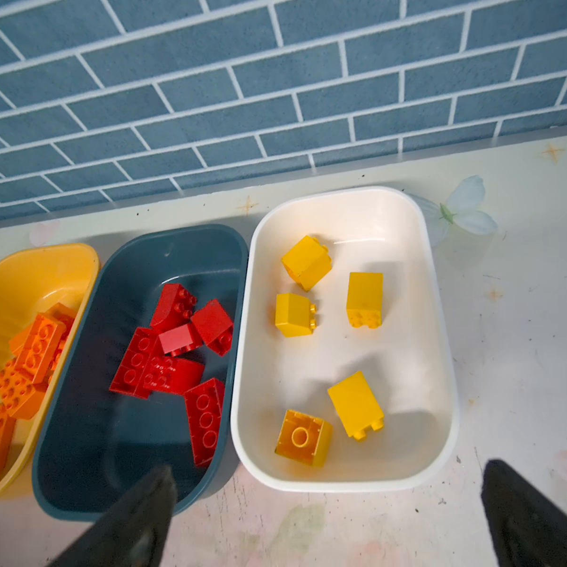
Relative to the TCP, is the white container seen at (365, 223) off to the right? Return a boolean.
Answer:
true
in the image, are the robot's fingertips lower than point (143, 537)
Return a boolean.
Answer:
false
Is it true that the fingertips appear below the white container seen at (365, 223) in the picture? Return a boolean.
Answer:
true
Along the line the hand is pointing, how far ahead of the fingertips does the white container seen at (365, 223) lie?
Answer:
28.1 centimeters
